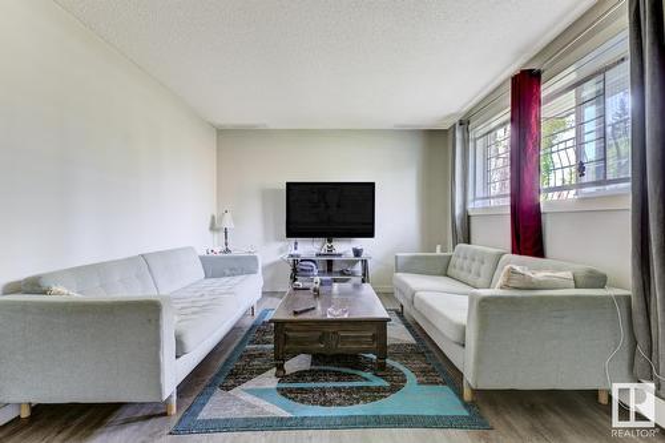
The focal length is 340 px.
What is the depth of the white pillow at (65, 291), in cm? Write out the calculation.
Edge pixels: (44, 293), (81, 295)
Physical size ≈ 20.2 cm
Size in the image = √((81 - 44)² + (295 - 293)²) = 37 px
Depth = focal length · physical size / size in the image = 340 · 20.2 / 37 = 185.6 cm
